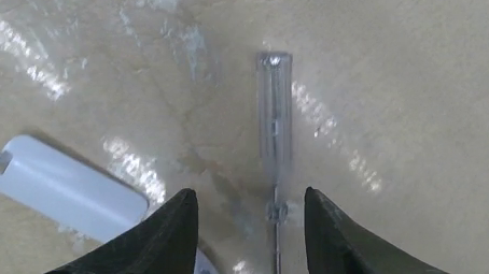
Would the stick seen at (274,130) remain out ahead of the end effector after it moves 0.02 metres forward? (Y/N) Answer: Y
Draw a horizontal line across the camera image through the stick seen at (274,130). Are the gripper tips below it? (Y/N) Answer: Y
